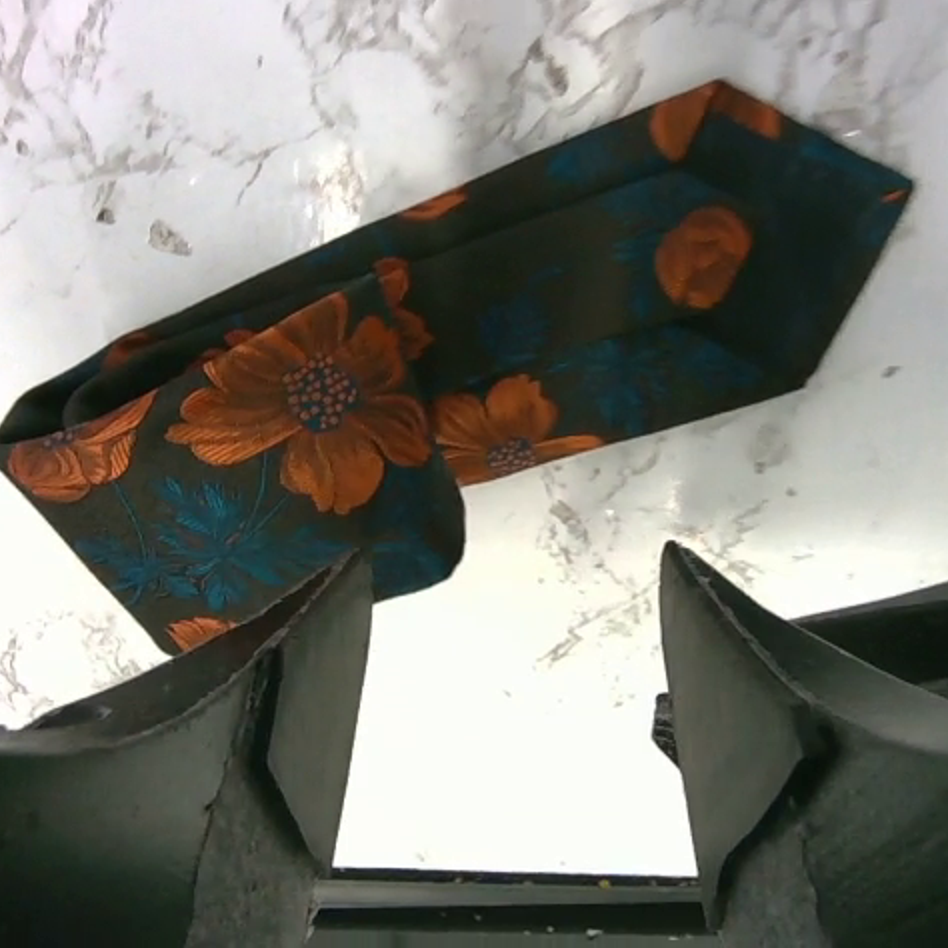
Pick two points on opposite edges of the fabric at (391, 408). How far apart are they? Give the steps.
Actual size ≈ 20.7 cm
Endpoints: (76, 552), (902, 176)
Size in pixels = √((902 − 76)² + (552 − 176)²) = 908 px
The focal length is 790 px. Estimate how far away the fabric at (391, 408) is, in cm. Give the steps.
Distance = focal length × actual size / size in pixels = 790 × 20.7 / 908 = 18.0 cm
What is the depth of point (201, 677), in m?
0.087
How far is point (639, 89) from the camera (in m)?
0.182
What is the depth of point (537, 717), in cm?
25.3
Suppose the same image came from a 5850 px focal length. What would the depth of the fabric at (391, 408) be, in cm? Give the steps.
Distance = focal length × actual size / size in pixels = 5850 × 20.7 / 908 = 133.4 cm
